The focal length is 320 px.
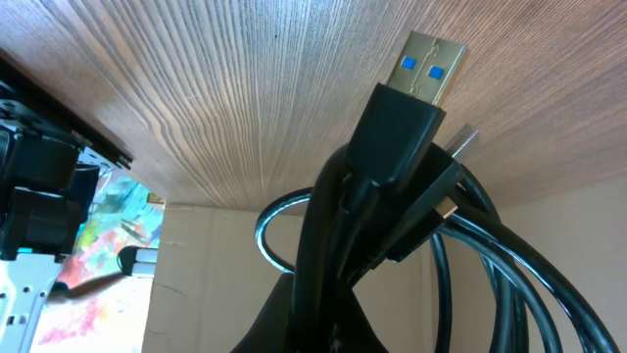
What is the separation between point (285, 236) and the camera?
91.3 centimetres

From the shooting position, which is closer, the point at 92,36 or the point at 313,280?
the point at 313,280

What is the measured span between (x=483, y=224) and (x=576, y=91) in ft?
0.79

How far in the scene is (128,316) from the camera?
200.3 centimetres

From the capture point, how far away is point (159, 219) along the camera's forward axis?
89.36 inches

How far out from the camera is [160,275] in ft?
2.77

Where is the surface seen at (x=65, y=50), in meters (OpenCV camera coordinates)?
(-0.210, -0.107, 0.265)

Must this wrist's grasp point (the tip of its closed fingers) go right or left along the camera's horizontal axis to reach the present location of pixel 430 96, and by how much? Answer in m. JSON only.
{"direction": "right", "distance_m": 0.032}

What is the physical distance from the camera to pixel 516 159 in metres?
0.42

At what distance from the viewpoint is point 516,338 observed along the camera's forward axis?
0.418 ft

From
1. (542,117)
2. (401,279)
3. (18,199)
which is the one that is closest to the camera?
(542,117)

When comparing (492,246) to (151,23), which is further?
(151,23)

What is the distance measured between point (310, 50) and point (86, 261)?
253.8 cm

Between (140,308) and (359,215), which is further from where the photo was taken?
(140,308)

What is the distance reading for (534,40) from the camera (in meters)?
0.22

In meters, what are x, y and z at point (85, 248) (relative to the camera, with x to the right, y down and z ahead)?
(-1.576, 0.491, 2.167)

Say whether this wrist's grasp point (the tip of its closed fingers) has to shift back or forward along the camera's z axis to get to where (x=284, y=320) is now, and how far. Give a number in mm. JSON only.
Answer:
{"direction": "back", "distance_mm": 27}

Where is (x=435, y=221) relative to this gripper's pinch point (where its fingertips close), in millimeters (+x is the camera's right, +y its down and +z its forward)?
(43, -19, 14)

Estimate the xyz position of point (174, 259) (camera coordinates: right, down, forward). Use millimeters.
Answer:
(-378, 222, 858)

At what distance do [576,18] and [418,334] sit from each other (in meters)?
0.90

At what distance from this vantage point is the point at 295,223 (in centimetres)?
92.6

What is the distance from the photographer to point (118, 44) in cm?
25.3

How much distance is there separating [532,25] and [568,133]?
0.20 meters

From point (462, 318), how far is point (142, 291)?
2.00m

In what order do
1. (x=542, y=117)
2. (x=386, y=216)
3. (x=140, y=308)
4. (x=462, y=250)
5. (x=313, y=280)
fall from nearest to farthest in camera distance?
(x=313, y=280), (x=386, y=216), (x=542, y=117), (x=462, y=250), (x=140, y=308)

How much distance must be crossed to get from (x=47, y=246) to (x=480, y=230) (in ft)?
1.42

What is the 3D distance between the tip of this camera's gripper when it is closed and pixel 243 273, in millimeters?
833
